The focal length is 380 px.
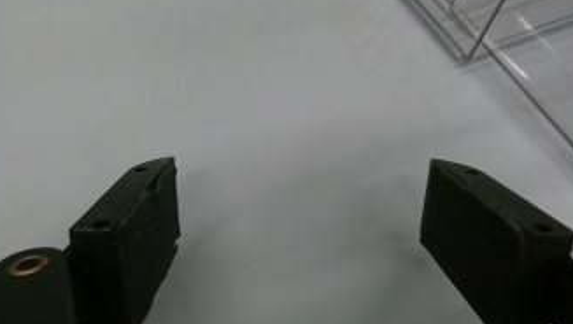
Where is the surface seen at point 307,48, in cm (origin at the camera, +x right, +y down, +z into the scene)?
(0.8, -4.6, 15.3)

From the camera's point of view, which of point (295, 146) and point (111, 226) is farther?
point (295, 146)

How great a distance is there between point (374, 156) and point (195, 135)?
62 mm

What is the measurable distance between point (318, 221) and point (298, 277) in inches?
0.72

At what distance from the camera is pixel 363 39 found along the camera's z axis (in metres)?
0.155

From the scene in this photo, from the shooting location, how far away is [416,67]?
0.148 m

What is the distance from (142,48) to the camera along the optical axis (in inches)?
5.99

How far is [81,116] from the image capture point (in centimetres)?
13.5

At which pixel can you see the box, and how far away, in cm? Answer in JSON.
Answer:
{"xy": [526, 23], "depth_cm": 16.0}

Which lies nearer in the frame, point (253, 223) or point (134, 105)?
point (253, 223)

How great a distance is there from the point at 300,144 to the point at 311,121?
0.40 inches

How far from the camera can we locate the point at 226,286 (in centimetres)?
10.8

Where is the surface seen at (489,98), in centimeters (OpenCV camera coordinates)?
(7.3, -2.3, 14.1)

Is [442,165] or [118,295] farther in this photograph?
[442,165]

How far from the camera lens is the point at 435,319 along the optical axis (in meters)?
0.105

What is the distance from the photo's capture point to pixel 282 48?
0.153 m

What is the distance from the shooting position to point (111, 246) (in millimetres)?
63

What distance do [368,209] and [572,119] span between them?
81 mm
